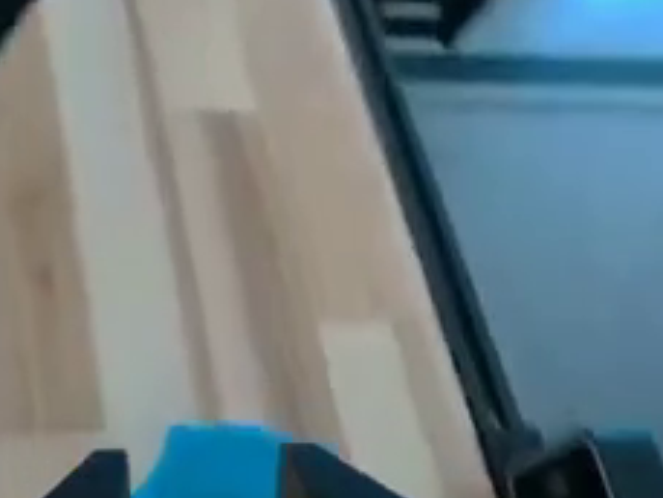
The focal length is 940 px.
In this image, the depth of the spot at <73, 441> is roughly 12 inches.
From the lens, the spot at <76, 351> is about 13 inches away.
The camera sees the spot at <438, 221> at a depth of 17 inches.
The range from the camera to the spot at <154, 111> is 16 inches.
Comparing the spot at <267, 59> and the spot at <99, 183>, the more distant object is the spot at <267, 59>.
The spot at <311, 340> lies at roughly 15 inches from the camera.
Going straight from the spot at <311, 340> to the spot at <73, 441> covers 4 inches.
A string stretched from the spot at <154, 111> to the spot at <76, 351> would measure 5 inches.
